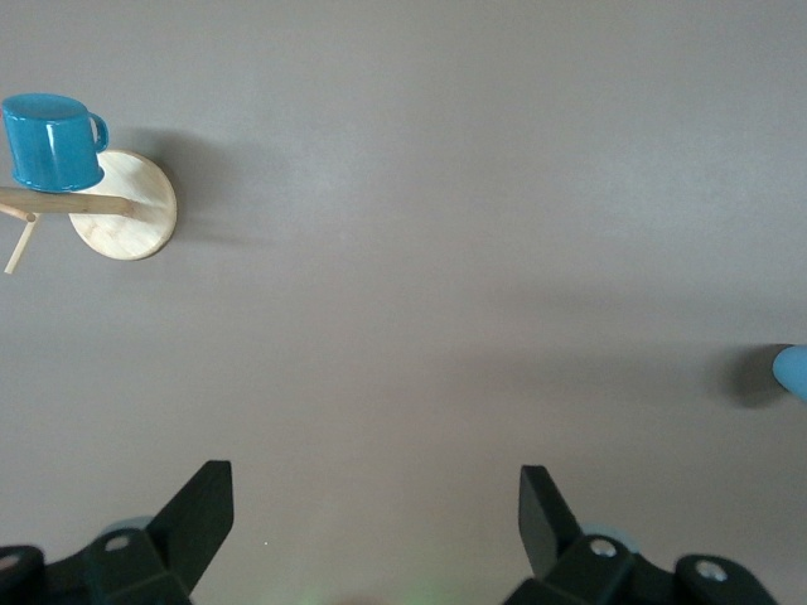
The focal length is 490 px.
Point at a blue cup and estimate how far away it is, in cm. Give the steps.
Position in the image: (54, 144)
Edges: (55, 95), (55, 192)
Size in the image = 192 - 95 = 97 px
Physical size ≈ 9.0 cm
Distance from the camera = focal length * physical size / size in the image = 490 * 9.0 / 97 = 45.5 cm
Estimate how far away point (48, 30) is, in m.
0.562
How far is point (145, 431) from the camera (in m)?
0.646
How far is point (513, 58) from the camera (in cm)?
55.8
